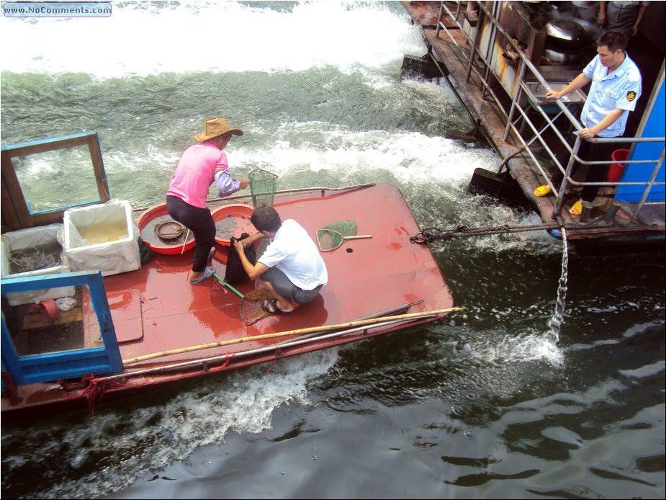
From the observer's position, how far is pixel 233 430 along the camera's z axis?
600 centimetres

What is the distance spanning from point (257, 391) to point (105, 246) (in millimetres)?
2305

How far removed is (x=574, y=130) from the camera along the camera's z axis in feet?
27.3

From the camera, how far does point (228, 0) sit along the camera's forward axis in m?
15.3

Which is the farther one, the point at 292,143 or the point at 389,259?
the point at 292,143

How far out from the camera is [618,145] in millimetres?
7270

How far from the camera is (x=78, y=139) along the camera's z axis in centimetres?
622

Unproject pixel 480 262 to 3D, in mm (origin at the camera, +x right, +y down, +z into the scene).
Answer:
(2145, 183, 8289)

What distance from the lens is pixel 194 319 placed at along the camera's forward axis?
6238mm

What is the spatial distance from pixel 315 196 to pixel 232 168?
297 centimetres

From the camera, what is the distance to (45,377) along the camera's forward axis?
17.7 feet

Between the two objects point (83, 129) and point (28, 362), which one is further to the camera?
point (83, 129)

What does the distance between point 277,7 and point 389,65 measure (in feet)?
12.8

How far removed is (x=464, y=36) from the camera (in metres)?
11.5

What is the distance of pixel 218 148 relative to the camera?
624 cm

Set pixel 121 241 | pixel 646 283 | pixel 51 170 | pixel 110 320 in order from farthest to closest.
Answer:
pixel 51 170 > pixel 646 283 > pixel 121 241 > pixel 110 320

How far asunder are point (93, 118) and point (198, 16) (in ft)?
15.7

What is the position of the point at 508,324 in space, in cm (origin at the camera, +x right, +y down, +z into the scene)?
(226, 96, 733)

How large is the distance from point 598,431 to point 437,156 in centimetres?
581

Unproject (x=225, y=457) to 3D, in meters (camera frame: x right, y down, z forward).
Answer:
(-1.08, 2.09, 5.76)

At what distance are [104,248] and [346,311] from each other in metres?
2.75

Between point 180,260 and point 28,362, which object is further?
point 180,260

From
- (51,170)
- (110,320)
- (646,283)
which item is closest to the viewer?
(110,320)
